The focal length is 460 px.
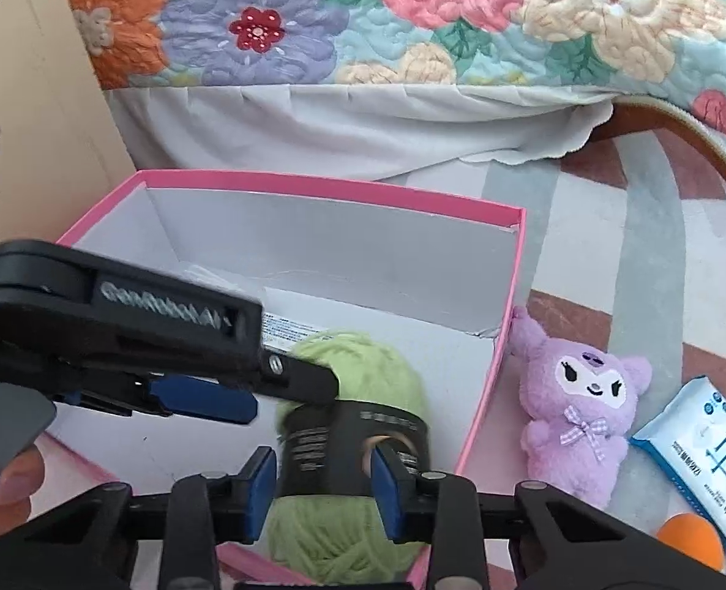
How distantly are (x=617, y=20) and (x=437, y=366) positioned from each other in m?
0.28

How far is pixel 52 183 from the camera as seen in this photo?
0.30 metres

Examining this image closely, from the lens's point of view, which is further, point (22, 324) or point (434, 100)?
point (434, 100)

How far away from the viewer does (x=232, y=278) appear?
0.36 meters

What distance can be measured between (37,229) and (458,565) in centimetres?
37.2

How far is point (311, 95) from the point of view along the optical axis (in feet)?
1.26

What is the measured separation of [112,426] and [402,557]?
0.23 m

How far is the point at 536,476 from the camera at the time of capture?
212mm

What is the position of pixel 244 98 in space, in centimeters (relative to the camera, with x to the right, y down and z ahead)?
(-10.5, -18.6, 38.7)

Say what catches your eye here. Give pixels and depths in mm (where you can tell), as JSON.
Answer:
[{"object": "floral quilt", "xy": [387, 10], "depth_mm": 349}, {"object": "pink-rimmed white box", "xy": [326, 184], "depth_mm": 270}, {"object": "orange ball", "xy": [690, 545]}, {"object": "green yarn ball", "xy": [357, 371], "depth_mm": 198}, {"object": "blue-and-white wipes pack", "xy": [718, 469]}, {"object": "purple plush toy", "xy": [577, 414], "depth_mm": 219}]

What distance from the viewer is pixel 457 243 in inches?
10.23

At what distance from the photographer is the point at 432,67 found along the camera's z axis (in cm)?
36.0

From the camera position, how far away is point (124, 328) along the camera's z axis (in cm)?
10.1

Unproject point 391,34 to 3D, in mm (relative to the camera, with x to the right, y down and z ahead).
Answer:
(30, -234, 360)

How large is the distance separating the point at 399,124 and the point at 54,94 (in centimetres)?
29.8

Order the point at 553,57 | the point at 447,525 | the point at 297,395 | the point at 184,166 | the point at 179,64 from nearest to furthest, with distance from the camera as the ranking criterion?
the point at 447,525 < the point at 297,395 < the point at 553,57 < the point at 179,64 < the point at 184,166

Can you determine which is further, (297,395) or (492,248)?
(492,248)

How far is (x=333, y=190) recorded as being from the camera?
0.27 m
